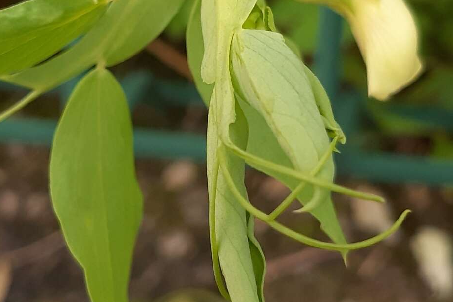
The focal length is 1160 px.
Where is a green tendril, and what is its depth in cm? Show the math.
Pixel: (304, 236)
Edge pixels: (230, 188), (388, 236)
Size in pixels = sqrt((388 - 230)**2 + (236 - 188)**2) = 165 px
True size ~ 2.8 cm
Depth = focal length * true size / size in pixels = 1160 * 2.8 / 165 = 19.7 cm
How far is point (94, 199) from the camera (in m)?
0.245
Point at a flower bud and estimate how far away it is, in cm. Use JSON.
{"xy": [367, 22], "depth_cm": 21.0}
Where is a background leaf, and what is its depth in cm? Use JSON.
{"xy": [98, 194], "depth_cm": 24.5}
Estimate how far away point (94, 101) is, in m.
0.248
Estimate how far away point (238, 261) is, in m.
0.200
